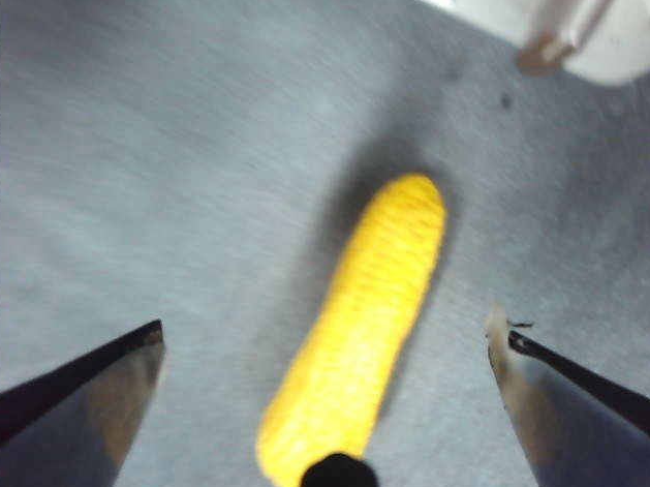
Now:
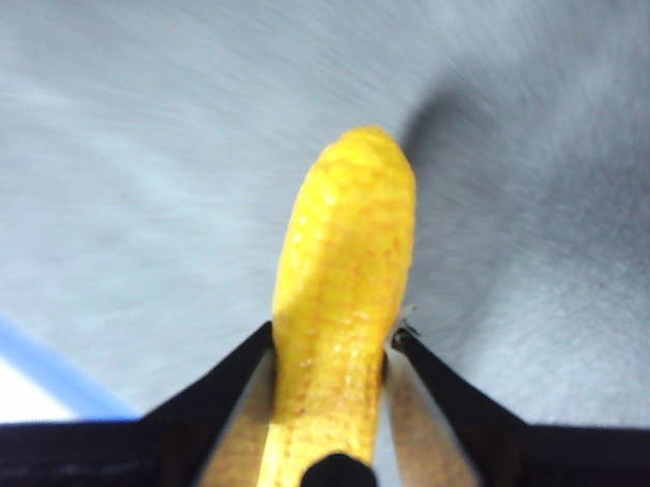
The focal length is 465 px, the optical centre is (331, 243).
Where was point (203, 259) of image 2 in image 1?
[124, 305]
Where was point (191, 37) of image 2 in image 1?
[115, 118]
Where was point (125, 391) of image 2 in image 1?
hidden
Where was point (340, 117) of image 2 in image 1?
[242, 178]
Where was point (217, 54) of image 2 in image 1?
[137, 131]
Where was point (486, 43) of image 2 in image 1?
[347, 123]
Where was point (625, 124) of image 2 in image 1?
[449, 178]
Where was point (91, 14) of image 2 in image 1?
[24, 99]
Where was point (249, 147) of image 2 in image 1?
[166, 205]
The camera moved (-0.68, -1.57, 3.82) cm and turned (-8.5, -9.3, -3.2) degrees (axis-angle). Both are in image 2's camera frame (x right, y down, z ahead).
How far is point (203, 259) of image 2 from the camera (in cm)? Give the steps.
In image 1: (124, 305)
Lens distortion: small
Corrected for the turn = (124, 305) rotated by (8.5, 9.3, 3.2) degrees = (209, 225)
Shift in y = 225 - 259 = -34 px
Pixels from centre = 225 - 243 = -18 px
Depth = (focal length · move down - pixels from centre · move ahead) / shift = (465 · (-1.57) - (-18) · 3.82) / (-34) = (-730.05 - (-68.76)) / (-34) = -661.29 / (-34) = 19.4 cm
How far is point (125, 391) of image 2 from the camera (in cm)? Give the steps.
In image 1: hidden, so can't triangulate
Depth by eye ≈ 22.8 cm
